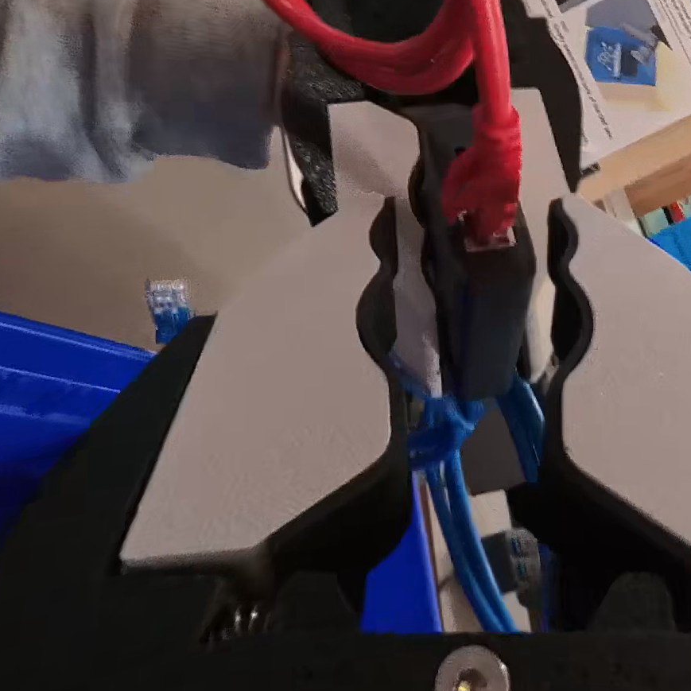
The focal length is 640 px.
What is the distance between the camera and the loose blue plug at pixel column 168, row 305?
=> 11.1 inches
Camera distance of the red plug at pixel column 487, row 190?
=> 4.9 inches
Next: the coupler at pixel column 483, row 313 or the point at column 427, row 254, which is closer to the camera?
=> The coupler at pixel column 483, row 313
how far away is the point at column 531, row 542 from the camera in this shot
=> 23.4 inches
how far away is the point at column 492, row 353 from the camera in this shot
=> 6.1 inches
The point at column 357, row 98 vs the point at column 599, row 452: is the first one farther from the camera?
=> Yes
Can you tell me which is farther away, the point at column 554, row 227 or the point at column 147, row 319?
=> The point at column 147, row 319
